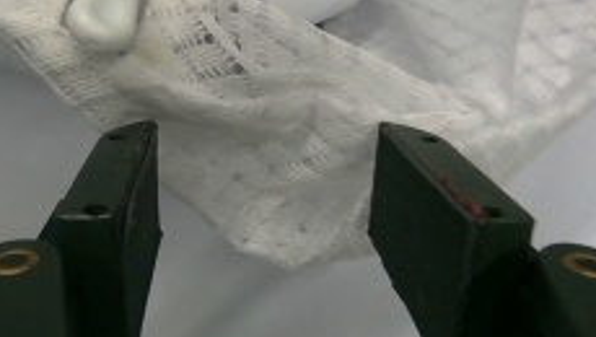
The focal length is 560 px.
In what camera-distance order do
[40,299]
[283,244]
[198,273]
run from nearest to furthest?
[40,299], [283,244], [198,273]

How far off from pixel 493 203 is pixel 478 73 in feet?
0.178

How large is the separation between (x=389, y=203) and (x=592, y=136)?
0.112 m

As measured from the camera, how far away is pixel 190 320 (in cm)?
15.4

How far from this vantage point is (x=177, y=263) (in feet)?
0.521

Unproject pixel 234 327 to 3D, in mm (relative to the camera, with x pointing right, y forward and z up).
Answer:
(-18, 154, -43)

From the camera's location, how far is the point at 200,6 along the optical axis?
0.092 metres

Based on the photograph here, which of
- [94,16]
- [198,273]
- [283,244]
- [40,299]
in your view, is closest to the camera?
[40,299]

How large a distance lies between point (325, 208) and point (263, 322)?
0.187ft

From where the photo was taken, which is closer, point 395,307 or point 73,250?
point 73,250

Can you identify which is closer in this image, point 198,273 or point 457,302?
point 457,302

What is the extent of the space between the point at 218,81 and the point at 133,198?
0.095 feet

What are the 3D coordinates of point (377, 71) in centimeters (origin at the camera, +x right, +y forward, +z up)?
(1.4, 10.5, 1.8)

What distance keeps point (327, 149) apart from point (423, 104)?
2.4cm

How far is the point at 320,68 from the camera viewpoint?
100 mm

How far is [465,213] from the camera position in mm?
76

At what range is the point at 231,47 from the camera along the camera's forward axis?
0.095 meters

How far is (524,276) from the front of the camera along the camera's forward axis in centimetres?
7.6

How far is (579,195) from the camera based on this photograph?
0.572ft

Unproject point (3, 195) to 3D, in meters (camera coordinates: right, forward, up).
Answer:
(-0.089, 0.160, -0.009)

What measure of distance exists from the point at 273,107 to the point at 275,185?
0.017 meters

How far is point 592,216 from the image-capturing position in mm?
173
